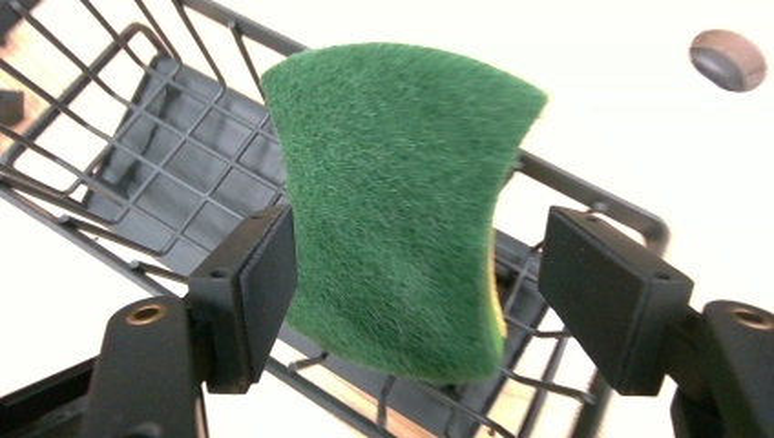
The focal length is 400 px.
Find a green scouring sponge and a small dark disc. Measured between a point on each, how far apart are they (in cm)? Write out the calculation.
Green scouring sponge: pixel (402, 210), depth ≈ 11.1 cm
Small dark disc: pixel (727, 59), depth ≈ 27.1 cm
Difference in the image plane ≈ 25.4 cm
Depth difference = 27.1 − 11.1 = 16.0 cm
Distance = √(difference in the image plane² + depth difference²) = √(25.4² + 16.0²) = 30.0 cm
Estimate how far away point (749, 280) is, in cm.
21.2
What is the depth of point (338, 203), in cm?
11.6
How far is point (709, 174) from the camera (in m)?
0.231
